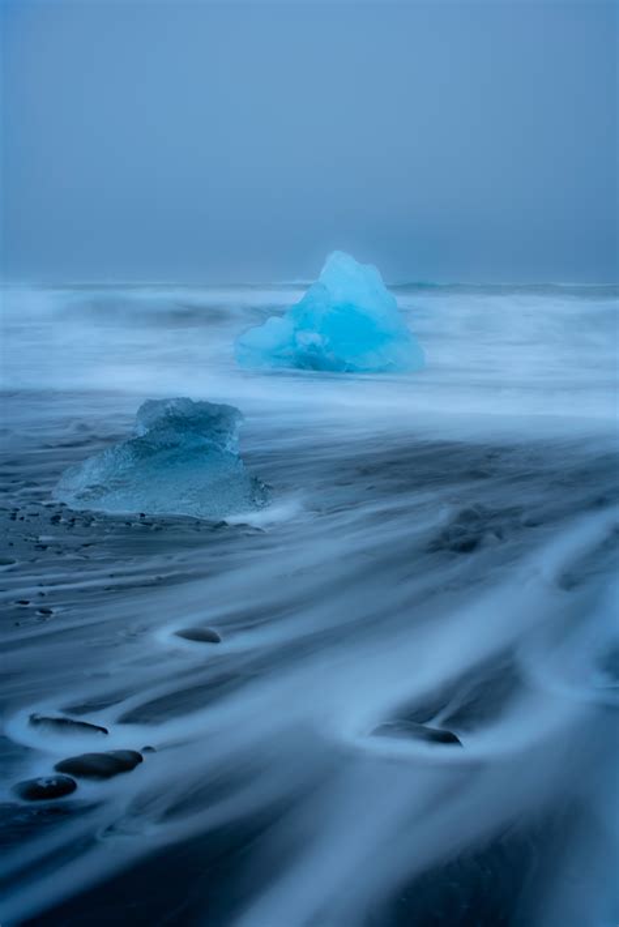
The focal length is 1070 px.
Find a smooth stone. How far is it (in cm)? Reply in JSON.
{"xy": [415, 733], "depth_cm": 196.9}
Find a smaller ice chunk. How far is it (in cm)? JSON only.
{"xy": [169, 466], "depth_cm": 343.4}
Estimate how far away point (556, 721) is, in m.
2.046
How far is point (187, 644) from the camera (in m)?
2.296
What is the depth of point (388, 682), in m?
2.160
